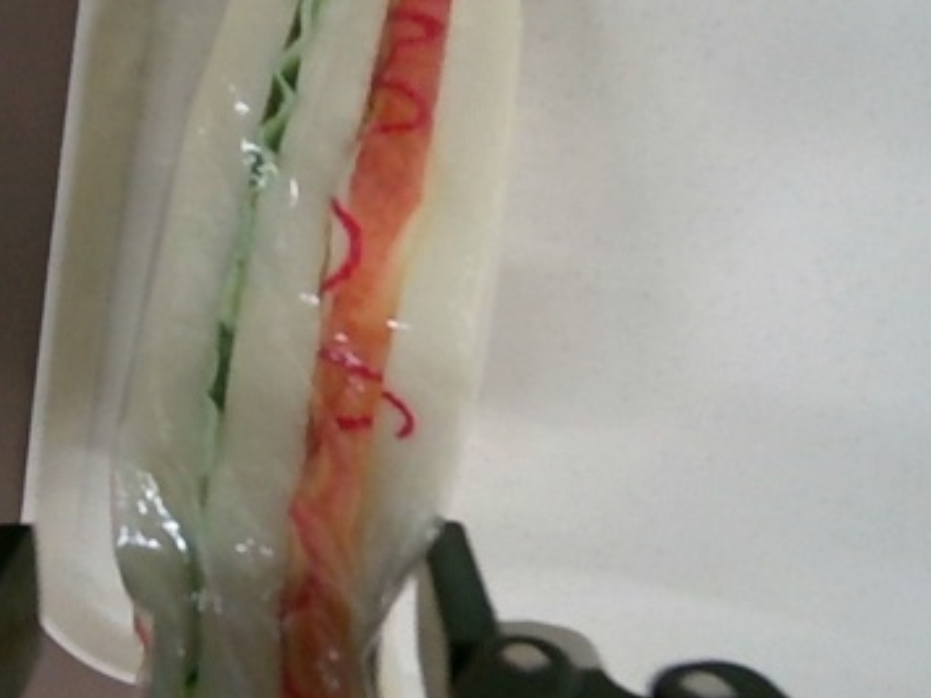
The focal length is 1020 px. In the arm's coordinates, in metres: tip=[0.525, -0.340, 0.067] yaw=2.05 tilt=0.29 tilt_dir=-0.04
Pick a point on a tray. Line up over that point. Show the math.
Tray: at (809, 121)
Going straight down, the gripper lands at: (271, 563)
Error right in the image ≈ 0.089 m
Error up in the image ≈ 0.057 m
Image right, in the arm's axes = (cos(yaw), sin(yaw)) = (cos(2.05), sin(2.05)) = (-0.461, 0.887)
Image up, in the arm's axes = (-sin(yaw), cos(yaw)) = (-0.887, -0.461)
Move = error right × image right + error up × image up = 0.089 × (-0.461, 0.887) + 0.057 × (-0.887, -0.461) = (-0.092, 0.053) m
Goal = tip + move = (0.525, -0.340) + (-0.092, 0.053) = (0.433, -0.287) m
Length of the move = √((-0.092)² + 0.053²) = 0.106 m
Lined up before moving (within 0.02 m)? 0.106 ≥ 0.02, so no
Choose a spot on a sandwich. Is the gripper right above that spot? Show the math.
Sandwich: at (328, 382)
Going straight down, the gripper lands at: (271, 563)
Error right in the image ≈ 0.010 m
Error up in the image ≈ 0.034 m
Image right, in the arm's axes = (cos(yaw), sin(yaw)) = (cos(2.05), sin(2.05)) = (-0.461, 0.887)
Image up, in the arm's axes = (-sin(yaw), cos(yaw)) = (-0.887, -0.461)
Move = error right × image right + error up × image up = 0.010 × (-0.461, 0.887) + 0.034 × (-0.887, -0.461) = (-0.035, -0.007) m
Goal = tip + move = (0.525, -0.340) + (-0.035, -0.007) = (0.490, -0.347) m
Length of the move = √((-0.035)² + (-0.007)²) = 0.036 m
Lined up (within 0.02 m)? 0.036 ≥ 0.02, so no
